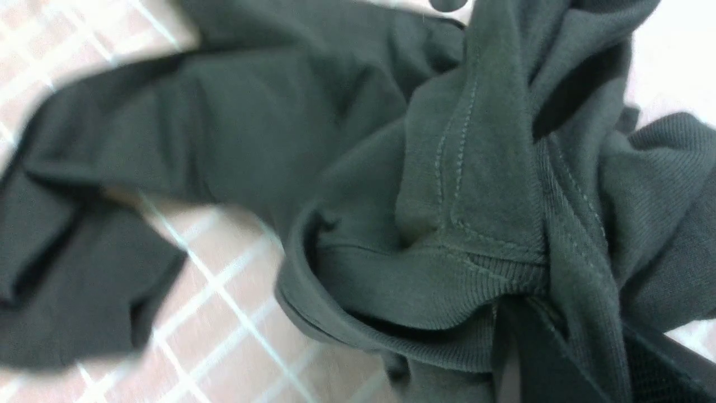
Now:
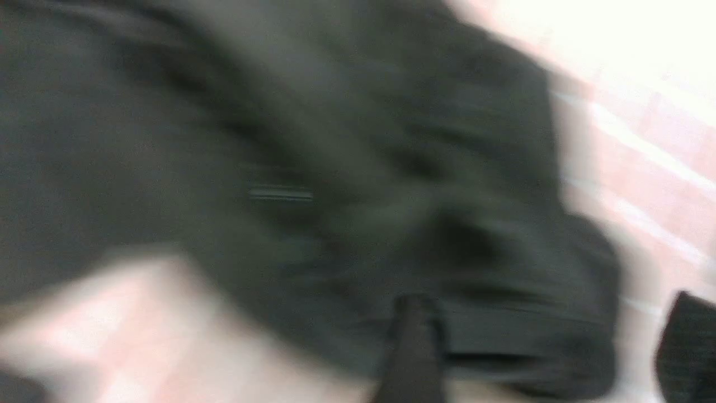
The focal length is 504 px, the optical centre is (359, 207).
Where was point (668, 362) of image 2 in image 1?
on the gripper
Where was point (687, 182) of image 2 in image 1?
out of view
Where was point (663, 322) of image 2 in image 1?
on the gripper
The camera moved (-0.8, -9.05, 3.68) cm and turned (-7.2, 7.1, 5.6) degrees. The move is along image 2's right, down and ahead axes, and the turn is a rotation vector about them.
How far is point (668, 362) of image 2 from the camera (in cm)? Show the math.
In image 1: it moves with the camera, so can't triangulate
Estimated depth ~ 9.9 cm
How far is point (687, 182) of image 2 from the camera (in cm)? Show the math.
In image 1: out of view, so can't triangulate
Estimated depth ~ 32.8 cm
